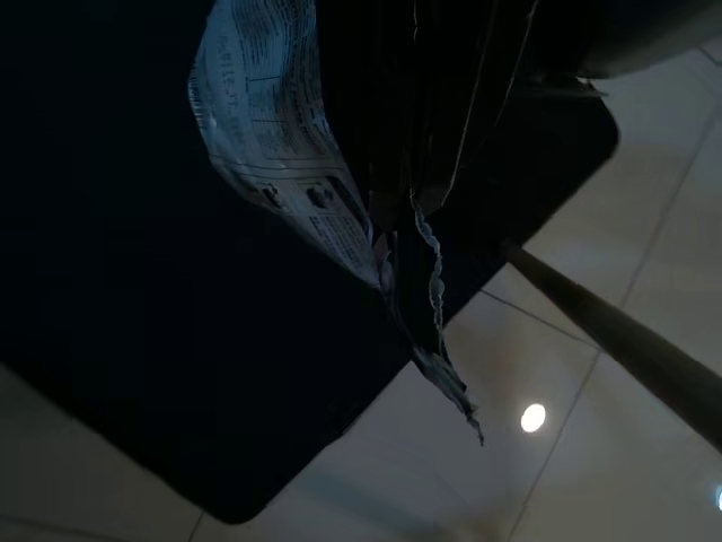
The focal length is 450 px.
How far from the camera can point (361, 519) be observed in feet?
2.799

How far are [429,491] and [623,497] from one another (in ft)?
1.504

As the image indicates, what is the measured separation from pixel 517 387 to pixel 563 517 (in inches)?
12.72

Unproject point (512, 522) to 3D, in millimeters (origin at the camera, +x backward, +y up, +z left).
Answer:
(-913, -496, -306)

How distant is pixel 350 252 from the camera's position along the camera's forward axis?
148 mm

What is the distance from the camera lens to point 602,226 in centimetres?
85.7

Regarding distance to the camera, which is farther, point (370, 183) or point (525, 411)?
point (525, 411)

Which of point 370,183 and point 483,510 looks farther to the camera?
point 483,510

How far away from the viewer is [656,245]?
2.950 feet

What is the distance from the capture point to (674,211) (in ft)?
2.941

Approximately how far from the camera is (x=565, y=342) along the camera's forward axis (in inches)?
34.66

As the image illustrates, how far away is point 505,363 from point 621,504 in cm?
46.3

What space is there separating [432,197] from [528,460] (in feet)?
3.162

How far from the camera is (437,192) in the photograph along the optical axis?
0.269 ft

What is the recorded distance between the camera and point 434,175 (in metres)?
0.079

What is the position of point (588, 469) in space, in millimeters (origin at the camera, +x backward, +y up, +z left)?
(-942, -400, -474)
